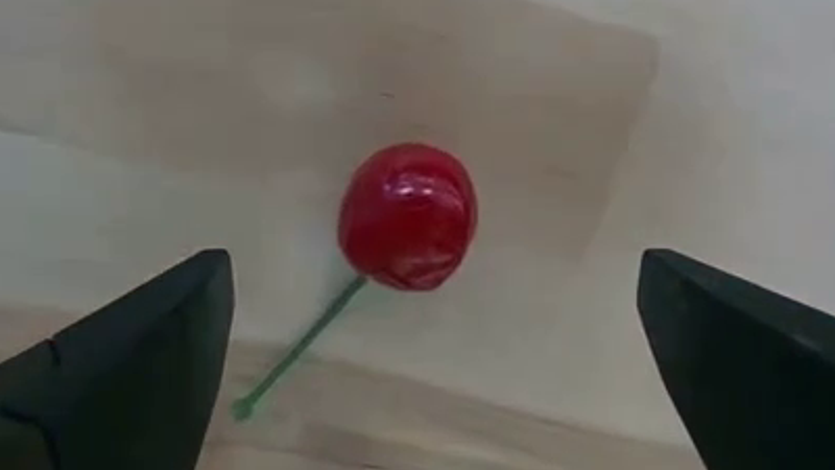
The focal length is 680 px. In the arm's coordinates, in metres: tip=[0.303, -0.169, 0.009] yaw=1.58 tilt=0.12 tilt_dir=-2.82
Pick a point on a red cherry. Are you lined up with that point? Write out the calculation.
Red cherry: pixel (410, 203)
Going straight down, the gripper lands at: (458, 276)
Offset right in the image ≈ -0.008 m
Offset up in the image ≈ 0.013 m
Image right, in the arm's axes = (cos(yaw), sin(yaw)) = (cos(1.58), sin(1.58)) = (-0.009, 1.000)
Image up, in the arm's axes = (-sin(yaw), cos(yaw)) = (-1.000, -0.009)
Move = offset right * image right + offset up * image up = -0.008 * (-0.009, 1.000) + 0.013 * (-1.000, -0.009) = (-0.013, -0.008) m
New position = tip + move = (0.303, -0.169) + (-0.013, -0.008) = (0.290, -0.177) m
Length of the move = sqrt((-0.013)^2 + (-0.008)^2) = 0.015 m
Lined up (within 0.02 m)? 0.015 < 0.02, so yes
